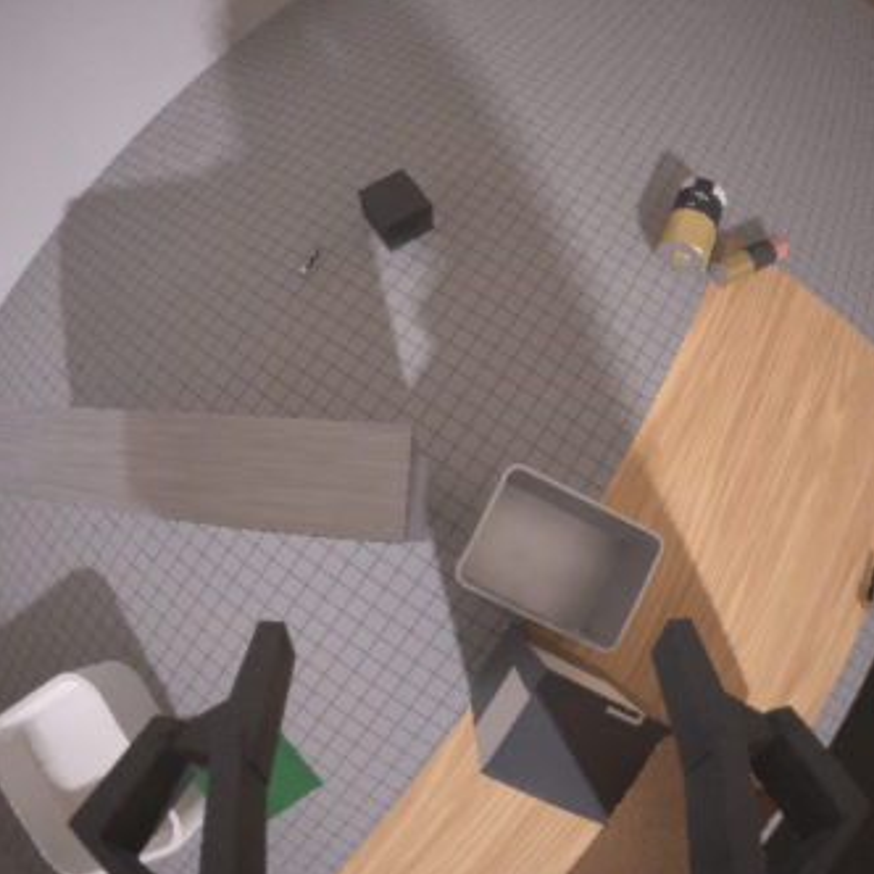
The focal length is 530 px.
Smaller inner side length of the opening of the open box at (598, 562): 5.4 cm
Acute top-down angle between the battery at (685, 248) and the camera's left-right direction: 62°
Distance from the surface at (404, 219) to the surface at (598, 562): 22.1 cm
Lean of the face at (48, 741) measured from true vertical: 90°
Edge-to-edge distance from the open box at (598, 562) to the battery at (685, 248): 16.8 cm
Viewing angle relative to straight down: 12°
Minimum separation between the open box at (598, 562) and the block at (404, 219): 15.4 cm
